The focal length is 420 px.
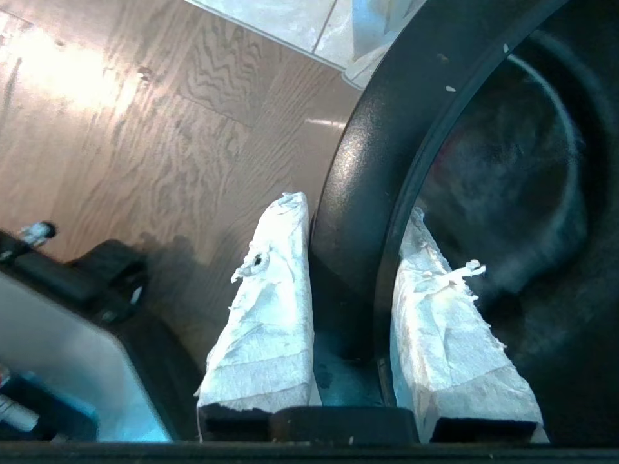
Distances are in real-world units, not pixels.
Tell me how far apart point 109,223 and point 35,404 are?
312mm

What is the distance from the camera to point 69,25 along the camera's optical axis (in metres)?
0.657

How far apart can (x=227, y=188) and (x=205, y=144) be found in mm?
78

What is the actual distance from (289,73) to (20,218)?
1.698 ft

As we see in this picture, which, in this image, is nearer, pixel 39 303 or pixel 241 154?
pixel 39 303

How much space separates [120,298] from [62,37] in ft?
1.480

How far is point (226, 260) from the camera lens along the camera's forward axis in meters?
0.678

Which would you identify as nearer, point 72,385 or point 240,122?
point 72,385

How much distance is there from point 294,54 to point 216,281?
14.83 inches

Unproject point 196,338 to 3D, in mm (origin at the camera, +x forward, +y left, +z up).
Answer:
(706, 193, -181)

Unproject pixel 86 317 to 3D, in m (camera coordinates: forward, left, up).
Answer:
(0.442, 0.239, -0.092)

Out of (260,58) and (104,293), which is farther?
(260,58)

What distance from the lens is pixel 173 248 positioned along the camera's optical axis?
686 mm

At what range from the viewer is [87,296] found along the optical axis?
18.49 inches

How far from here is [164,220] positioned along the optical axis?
681mm

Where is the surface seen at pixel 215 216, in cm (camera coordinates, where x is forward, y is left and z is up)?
(67.1, 15.2, 2.4)

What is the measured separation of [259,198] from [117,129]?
25.8 centimetres

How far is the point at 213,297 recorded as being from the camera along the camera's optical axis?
69.1 cm

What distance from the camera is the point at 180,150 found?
663mm

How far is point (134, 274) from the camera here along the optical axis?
24.90 inches

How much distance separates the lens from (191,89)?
64.9 centimetres
